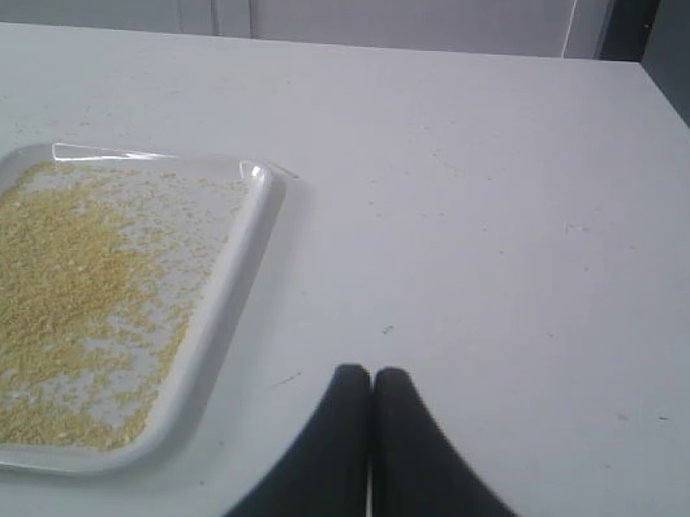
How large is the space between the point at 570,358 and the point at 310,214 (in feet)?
0.636

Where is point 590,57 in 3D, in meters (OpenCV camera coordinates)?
(0.311, -0.254, 0.802)

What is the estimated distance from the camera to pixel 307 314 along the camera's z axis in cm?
36.0

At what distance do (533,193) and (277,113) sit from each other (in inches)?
9.06

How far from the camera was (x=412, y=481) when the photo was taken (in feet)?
0.260

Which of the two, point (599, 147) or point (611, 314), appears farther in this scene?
point (599, 147)

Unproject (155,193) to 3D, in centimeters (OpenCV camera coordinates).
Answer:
(-13.1, -4.5, 45.0)

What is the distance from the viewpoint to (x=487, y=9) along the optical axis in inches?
30.83

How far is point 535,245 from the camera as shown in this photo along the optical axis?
413mm

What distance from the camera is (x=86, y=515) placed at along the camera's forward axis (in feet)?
0.876

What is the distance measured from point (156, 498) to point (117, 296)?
130 mm

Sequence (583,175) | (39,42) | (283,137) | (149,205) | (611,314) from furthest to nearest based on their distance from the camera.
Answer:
(39,42) → (283,137) → (583,175) → (149,205) → (611,314)

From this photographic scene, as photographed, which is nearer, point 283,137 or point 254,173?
point 254,173

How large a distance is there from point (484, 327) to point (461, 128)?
0.242 meters

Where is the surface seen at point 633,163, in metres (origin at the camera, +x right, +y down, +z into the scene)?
(0.228, -0.075, 0.500)

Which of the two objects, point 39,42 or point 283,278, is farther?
point 39,42

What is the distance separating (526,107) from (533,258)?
0.228m

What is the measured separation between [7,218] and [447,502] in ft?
1.374

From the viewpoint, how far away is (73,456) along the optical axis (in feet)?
0.928

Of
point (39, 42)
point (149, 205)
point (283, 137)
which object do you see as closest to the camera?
point (149, 205)

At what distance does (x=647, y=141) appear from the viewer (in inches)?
20.89

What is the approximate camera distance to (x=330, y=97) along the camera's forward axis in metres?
0.585

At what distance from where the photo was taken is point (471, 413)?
30.7 centimetres
